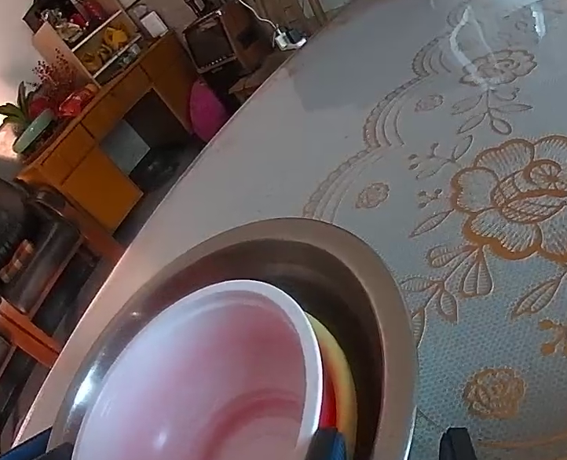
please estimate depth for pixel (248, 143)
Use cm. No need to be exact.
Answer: About 43cm from the camera.
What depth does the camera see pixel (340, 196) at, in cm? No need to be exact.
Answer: Roughly 29cm.
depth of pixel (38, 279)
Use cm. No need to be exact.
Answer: Roughly 230cm from the viewpoint.
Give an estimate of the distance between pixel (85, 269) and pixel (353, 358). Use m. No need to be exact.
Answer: Best guess: 2.78m.
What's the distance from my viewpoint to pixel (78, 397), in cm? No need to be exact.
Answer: Approximately 20cm.
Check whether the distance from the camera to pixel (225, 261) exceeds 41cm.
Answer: no
